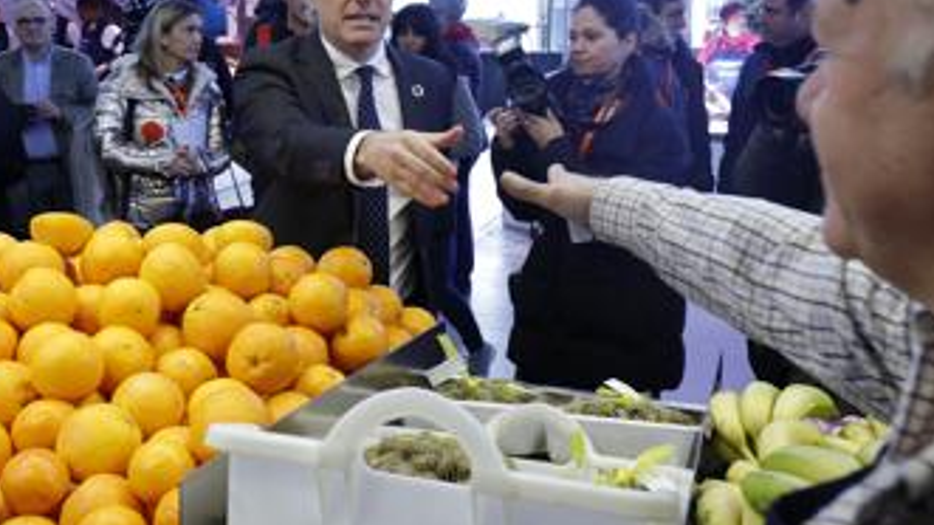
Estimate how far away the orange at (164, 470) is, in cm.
133.5
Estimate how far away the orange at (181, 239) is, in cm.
177.9
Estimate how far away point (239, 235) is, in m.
1.852
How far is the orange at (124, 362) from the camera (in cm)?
153.1
